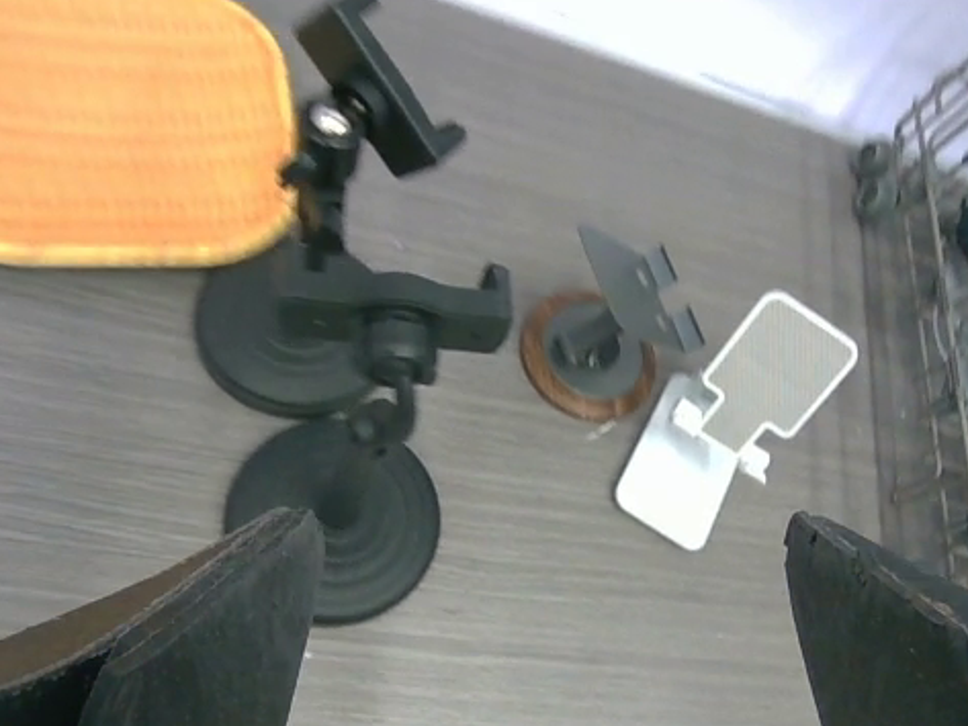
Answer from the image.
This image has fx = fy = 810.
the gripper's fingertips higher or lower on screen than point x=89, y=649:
higher
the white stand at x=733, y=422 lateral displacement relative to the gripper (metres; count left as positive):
-0.101
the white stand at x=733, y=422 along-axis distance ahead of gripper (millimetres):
223
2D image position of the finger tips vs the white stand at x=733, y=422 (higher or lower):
lower
